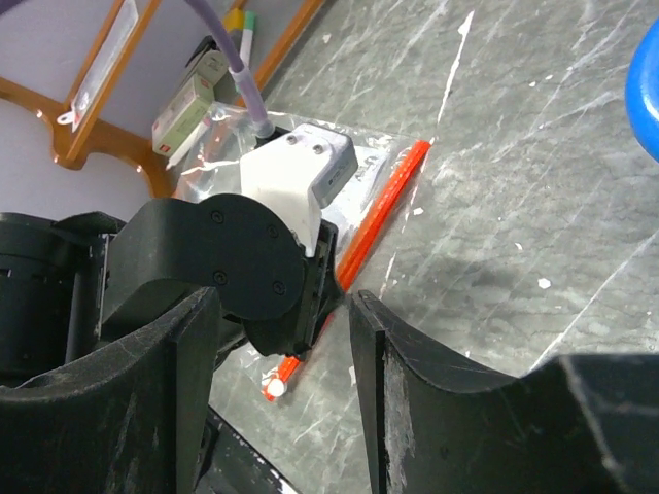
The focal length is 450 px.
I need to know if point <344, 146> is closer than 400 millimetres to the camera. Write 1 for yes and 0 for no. 1
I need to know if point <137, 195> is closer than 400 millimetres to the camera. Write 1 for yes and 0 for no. 0
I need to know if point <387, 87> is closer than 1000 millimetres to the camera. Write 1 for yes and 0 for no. 1
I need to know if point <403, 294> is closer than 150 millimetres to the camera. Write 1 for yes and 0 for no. 0
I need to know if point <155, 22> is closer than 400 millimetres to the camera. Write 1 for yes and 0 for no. 0
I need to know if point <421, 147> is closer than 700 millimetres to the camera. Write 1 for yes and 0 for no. 1
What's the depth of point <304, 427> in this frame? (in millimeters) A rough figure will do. ~391 millimetres.
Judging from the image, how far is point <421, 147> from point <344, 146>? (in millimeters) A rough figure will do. ~144 millimetres.
